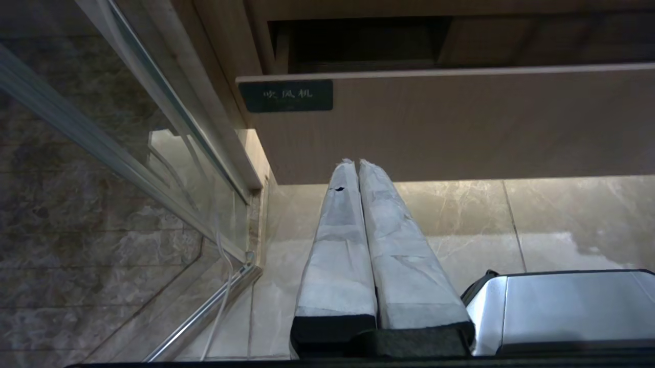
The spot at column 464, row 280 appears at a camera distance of 28.2 inches.
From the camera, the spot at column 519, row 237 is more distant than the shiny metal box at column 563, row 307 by 13.1 inches.
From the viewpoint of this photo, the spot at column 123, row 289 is 26.4 inches away.
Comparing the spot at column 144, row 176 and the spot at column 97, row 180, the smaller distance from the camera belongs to the spot at column 144, row 176.
